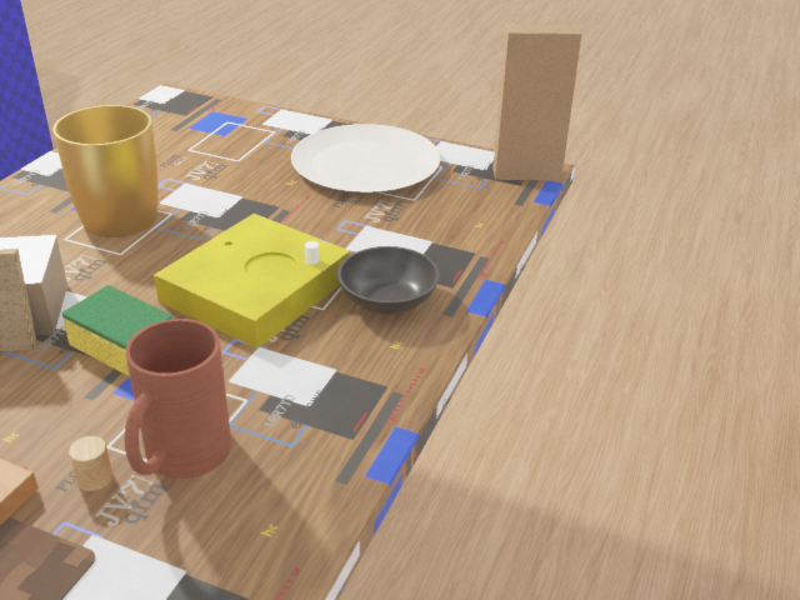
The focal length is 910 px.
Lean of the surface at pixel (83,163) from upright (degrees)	1
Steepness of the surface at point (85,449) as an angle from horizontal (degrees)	0
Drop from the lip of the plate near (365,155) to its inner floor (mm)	11
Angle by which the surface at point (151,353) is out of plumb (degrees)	0
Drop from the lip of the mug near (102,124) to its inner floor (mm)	111
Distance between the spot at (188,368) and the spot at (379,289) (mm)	247
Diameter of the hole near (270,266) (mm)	51
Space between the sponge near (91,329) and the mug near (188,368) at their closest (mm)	70
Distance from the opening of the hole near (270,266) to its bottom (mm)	3
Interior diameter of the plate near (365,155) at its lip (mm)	182
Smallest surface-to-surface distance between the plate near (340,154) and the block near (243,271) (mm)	118
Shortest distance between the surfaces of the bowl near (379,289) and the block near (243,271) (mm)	4
